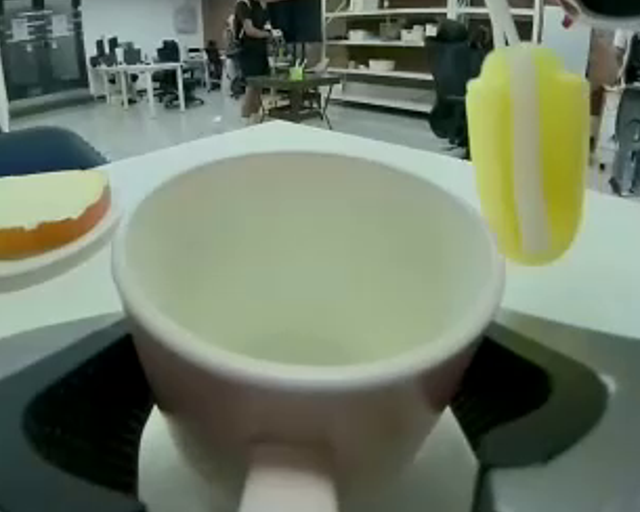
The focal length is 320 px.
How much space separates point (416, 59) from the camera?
3.639m

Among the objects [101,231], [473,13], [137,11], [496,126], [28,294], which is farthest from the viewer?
[137,11]

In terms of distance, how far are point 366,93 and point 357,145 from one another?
4664 millimetres

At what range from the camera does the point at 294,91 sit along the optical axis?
223.7cm

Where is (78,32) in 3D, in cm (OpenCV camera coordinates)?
(-444.5, -373.1, 384.2)

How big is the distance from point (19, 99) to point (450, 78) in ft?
21.775

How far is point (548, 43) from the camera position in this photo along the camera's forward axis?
249.7 centimetres

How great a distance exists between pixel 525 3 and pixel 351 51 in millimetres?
2565

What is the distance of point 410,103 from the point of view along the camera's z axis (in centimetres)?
366.4

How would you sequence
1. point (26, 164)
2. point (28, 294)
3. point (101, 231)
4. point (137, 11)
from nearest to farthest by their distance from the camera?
point (28, 294) → point (101, 231) → point (26, 164) → point (137, 11)

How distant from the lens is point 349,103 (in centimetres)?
445.9

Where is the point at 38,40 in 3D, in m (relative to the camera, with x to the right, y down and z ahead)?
(-5.037, -3.401, 3.501)

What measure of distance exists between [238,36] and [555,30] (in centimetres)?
338.3

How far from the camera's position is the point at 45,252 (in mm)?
181

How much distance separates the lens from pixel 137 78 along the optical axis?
14.614 feet

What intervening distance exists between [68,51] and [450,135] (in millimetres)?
6412

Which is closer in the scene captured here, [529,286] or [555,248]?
[555,248]

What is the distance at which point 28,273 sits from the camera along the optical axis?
0.168m

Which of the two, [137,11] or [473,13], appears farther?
[137,11]

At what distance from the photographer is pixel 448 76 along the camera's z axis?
1786mm

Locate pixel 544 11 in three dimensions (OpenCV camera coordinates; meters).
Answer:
(2.567, -2.477, 2.370)

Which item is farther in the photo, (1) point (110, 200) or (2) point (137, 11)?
(2) point (137, 11)

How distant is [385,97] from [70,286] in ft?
15.726
